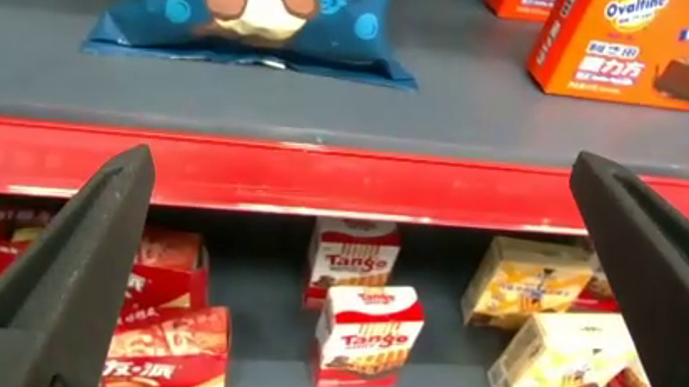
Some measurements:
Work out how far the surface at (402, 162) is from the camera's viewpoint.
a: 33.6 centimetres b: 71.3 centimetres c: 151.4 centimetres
a

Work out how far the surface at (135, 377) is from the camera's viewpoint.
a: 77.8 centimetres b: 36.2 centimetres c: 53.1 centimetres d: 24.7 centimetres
c

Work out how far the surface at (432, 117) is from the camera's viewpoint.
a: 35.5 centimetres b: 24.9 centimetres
a

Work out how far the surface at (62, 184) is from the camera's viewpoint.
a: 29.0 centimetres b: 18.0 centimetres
a

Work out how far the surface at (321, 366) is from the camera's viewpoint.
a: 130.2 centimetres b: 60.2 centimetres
b

